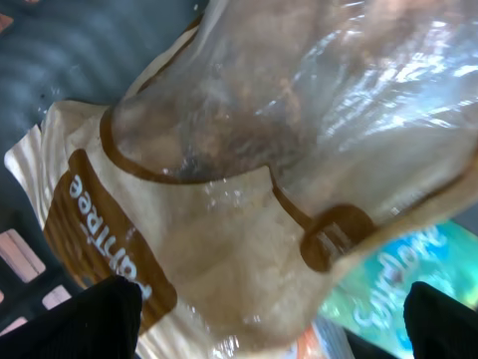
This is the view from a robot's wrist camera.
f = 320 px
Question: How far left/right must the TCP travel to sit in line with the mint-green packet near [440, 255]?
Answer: 5.8 centimetres right.

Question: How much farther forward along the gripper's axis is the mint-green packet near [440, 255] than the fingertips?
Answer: 1.5 centimetres.

